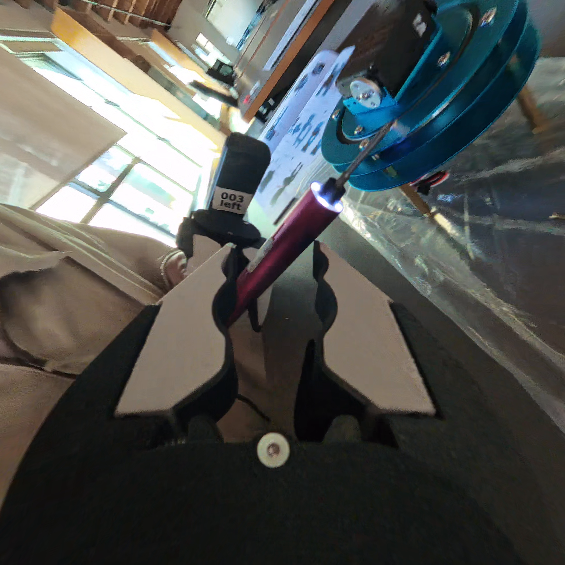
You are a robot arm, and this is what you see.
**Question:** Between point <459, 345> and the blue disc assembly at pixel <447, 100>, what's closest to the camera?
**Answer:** blue disc assembly at pixel <447, 100>

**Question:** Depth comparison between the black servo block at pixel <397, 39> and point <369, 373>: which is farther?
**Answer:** black servo block at pixel <397, 39>

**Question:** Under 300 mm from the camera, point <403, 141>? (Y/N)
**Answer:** Y

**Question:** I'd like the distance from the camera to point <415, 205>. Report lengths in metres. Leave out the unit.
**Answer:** 0.190

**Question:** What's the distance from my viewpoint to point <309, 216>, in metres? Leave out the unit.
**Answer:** 0.127

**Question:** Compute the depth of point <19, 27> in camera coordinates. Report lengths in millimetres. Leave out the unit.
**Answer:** 3007

